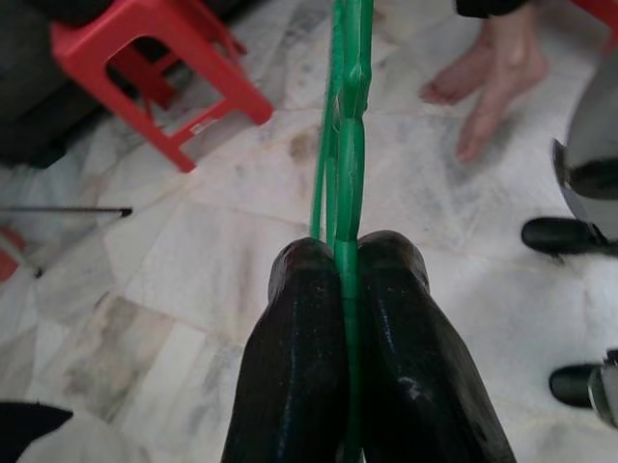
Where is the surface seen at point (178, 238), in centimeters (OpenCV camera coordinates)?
(-38.7, 1.7, 111.6)

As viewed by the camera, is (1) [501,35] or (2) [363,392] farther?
(1) [501,35]

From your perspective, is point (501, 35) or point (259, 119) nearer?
point (501, 35)

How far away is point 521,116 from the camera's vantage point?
84.6cm

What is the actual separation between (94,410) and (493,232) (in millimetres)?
1105

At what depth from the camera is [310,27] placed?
45.94 inches

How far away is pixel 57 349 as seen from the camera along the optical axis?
3.879 feet

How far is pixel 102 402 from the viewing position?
104.9 centimetres

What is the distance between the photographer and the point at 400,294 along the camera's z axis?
66mm

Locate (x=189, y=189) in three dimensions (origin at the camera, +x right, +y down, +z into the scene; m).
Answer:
(-0.367, -0.128, 1.157)

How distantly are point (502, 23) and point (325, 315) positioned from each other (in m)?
0.782

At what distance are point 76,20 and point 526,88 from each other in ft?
3.055

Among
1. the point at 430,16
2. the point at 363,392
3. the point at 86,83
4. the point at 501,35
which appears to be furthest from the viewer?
the point at 430,16

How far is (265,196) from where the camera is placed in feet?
3.406

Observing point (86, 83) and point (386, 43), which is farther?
point (386, 43)

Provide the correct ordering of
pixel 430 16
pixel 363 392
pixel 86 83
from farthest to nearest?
pixel 430 16 > pixel 86 83 > pixel 363 392

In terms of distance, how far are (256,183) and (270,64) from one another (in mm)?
401

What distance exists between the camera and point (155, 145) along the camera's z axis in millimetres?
1059

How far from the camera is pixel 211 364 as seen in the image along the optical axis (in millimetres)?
951

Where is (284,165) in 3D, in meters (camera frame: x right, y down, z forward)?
(-0.078, -0.180, 1.046)

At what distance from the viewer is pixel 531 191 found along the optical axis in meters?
0.785

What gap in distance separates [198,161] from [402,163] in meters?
0.616

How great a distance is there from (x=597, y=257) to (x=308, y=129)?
0.708 meters
